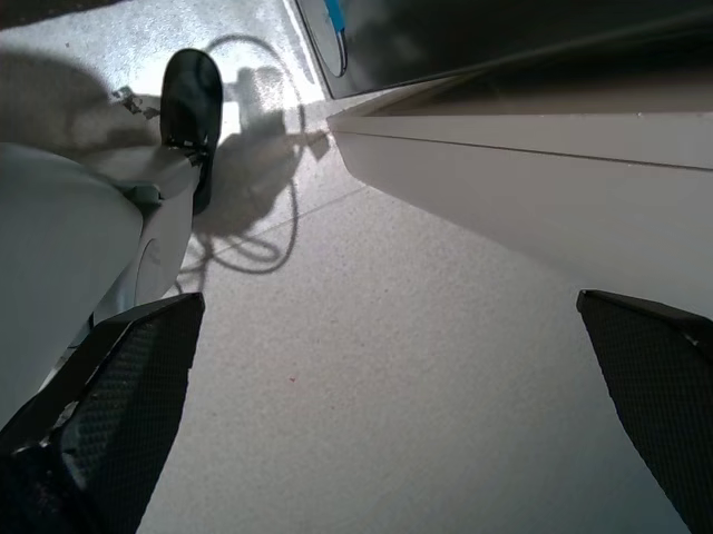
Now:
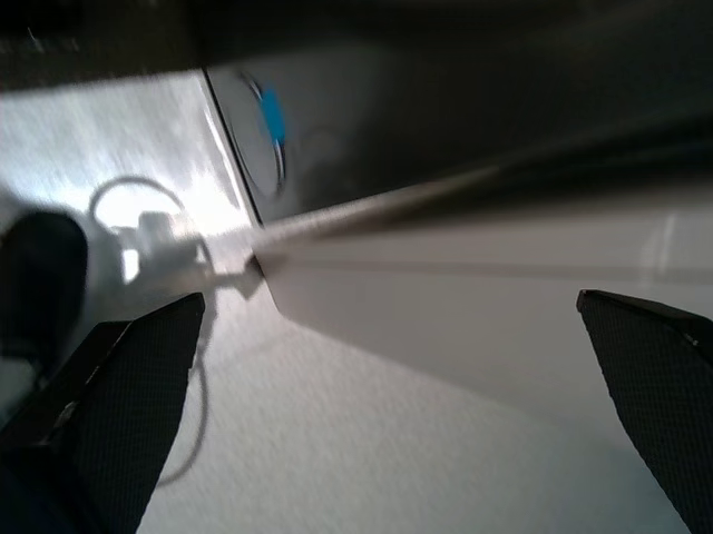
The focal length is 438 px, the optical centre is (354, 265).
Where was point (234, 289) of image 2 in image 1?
[311, 152]
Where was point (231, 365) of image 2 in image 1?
[312, 213]
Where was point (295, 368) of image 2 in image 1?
[362, 218]
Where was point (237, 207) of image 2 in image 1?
[313, 83]
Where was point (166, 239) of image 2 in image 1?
[259, 113]
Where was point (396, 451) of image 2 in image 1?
[444, 288]
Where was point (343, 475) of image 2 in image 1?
[399, 302]
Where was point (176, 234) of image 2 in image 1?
[266, 108]
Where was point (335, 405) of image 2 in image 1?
[394, 249]
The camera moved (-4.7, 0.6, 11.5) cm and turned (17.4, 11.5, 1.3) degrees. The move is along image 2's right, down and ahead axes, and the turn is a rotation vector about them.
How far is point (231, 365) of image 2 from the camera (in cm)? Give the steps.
Match in image 1: (312, 213)
Lens distortion: small
With the camera's turn undone = (312, 213) rotated by (-17.4, -11.5, -1.3) degrees = (219, 350)
Shift in y = 350 - 365 = -15 px
Pixels from centre = 350 - 265 = 85 px
Depth = (focal length * move down - pixels from centre * move ahead) / shift = (438 * 0.6 - 85 * 11.5) / (-15) = (262.8 - 977.5) / (-15) = -714.7 / (-15) = 47.6 cm
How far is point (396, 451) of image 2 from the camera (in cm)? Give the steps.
Match in image 1: (444, 288)
Lens distortion: small
With the camera's turn undone = (444, 288) rotated by (-17.4, -11.5, -1.3) degrees = (359, 425)
Shift in x = 359 - 396 = -37 px
Pixels from centre = 359 - 354 = 5 px
Depth = (focal length * move right - pixels from centre * move ahead) / shift = (438 * (-4.7) - 5 * 11.5) / (-37) = (-2058.6 - 57.5) / (-37) = -2116.1 / (-37) = 57.2 cm
